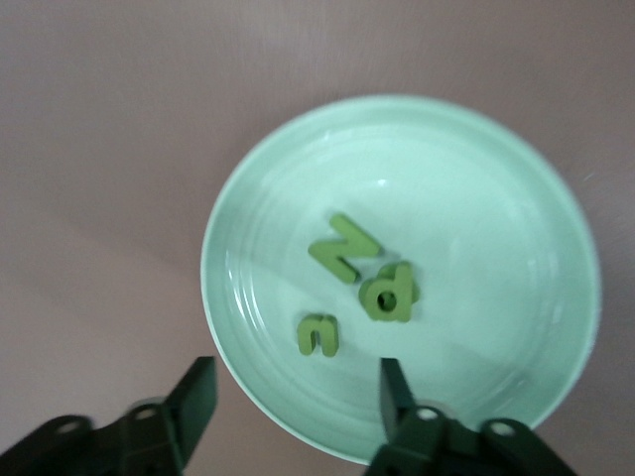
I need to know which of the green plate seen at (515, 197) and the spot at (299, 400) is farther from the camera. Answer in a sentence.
The more distant is the spot at (299, 400).

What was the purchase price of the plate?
The photo does not show its price.

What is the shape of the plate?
It is round.

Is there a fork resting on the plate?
No, there is no fork.

